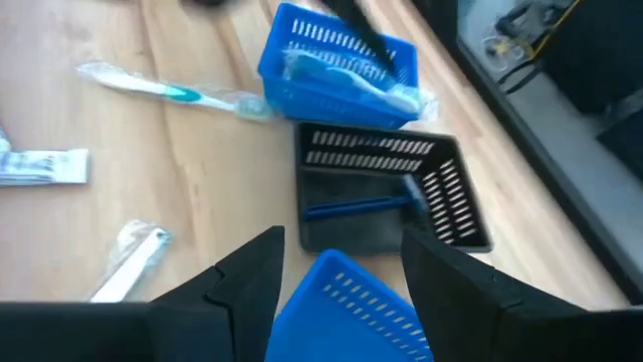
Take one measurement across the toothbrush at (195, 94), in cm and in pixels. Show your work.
Actual span: about 18.0 cm
Edge pixels: (79, 70), (271, 111)
Apparent span = sqrt((271 - 79)^2 + (111 - 70)^2) = 196 px
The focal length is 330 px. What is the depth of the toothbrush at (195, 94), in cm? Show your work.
Distance from the camera = focal length * actual span / apparent span = 330 * 18.0 / 196 = 30.3 cm
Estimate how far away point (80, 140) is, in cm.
26.7
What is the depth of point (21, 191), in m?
0.236
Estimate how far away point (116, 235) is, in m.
0.238
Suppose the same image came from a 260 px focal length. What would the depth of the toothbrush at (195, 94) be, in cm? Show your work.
Distance from the camera = focal length * actual span / apparent span = 260 * 18.0 / 196 = 23.9 cm
